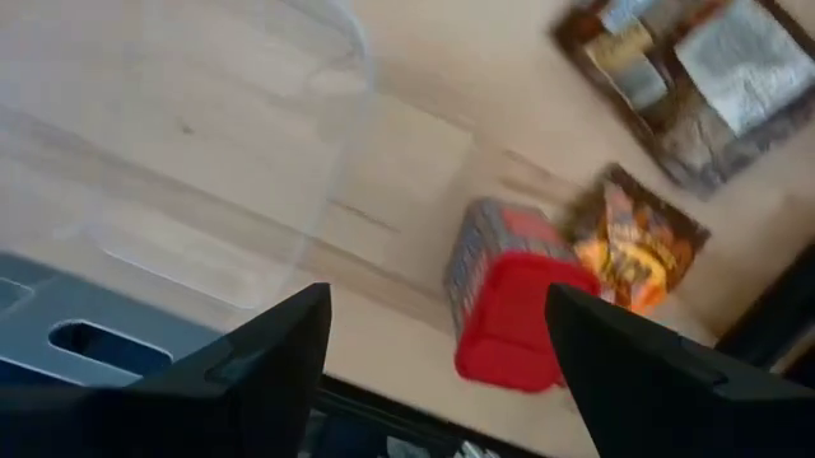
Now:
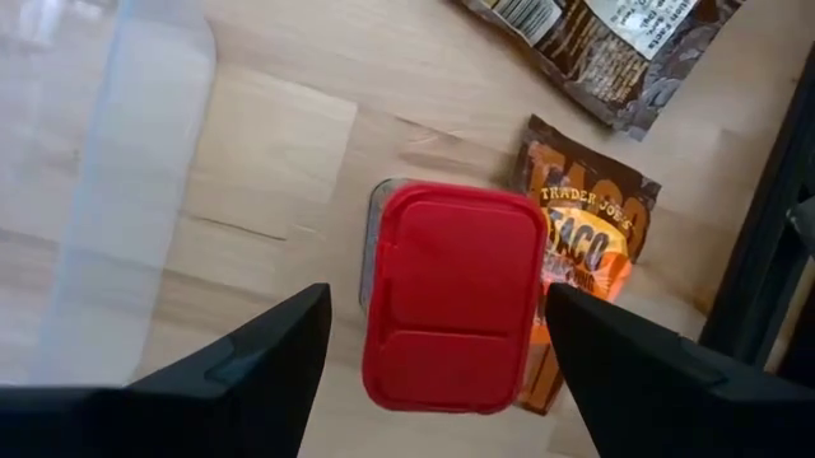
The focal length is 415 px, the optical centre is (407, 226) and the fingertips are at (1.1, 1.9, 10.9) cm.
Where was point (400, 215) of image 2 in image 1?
[502, 272]
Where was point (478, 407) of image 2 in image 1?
[524, 389]
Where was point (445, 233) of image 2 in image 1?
[528, 283]
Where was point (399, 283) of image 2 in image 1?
[490, 313]
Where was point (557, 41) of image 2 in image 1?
[657, 110]
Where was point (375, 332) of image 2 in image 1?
[467, 340]
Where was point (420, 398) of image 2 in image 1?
[488, 380]
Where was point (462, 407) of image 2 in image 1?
[514, 388]
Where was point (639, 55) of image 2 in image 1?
[730, 131]
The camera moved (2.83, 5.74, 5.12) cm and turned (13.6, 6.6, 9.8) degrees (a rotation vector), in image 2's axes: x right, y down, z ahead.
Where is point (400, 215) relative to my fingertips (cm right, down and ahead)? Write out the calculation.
Match in image 1: (502, 272)
Lens distortion: small
With the camera's turn undone = (502, 272) rotated by (-13.6, -6.6, -9.8) degrees = (472, 360)
Disparity in y = 360 - 215 = 145 px
Pixels from centre = 360 - 226 = 134 px
Depth = (focal length * move down - pixels from centre * move ahead) / disparity = (415 * 5.74 - 134 * 5.12) / 145 = (2382.1 - 686.08) / 145 = 1696.02 / 145 = 11.7 cm
Right of the camera = (x - centre x) * depth / focal length = (400 - 407) * 11.7 / 415 = -0.2 cm
Down from the camera = (y - centre y) * depth / focal length = (215 - 226) * 11.7 / 415 = -0.3 cm
From the fingertips = (right, down, depth) - fingertips = (-0.2, -0.3, 11.7) - (1.1, 1.9, 10.9) = (-1.3, -2.2, 0.8) cm
Between the fingers? maybe
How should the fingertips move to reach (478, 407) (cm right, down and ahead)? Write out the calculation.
Match in image 1: (524, 389)
Lens distortion: small
With the camera's turn undone = (524, 389) rotated by (-13.6, -6.6, -9.8) degrees = (522, 487)
Disparity in y = 487 - 407 = 80 px
Pixels from centre = 487 - 226 = 261 px
Depth = (focal length * move down - pixels from centre * move ahead) / disparity = (415 * 5.74 - 261 * 5.12) / 80 = (2382.1 - 1336.32) / 80 = 1045.78 / 80 = 13.1 cm
Right of the camera = (x - centre x) * depth / focal length = (478 - 407) * 13.1 / 415 = 2.2 cm
Down from the camera = (y - centre y) * depth / focal length = (407 - 226) * 13.1 / 415 = 5.7 cm
From the fingertips = (right, down, depth) - fingertips = (2.2, 5.7, 13.1) - (1.1, 1.9, 10.9) = (1.1, 3.8, 2.2) cm
Between the fingers? no
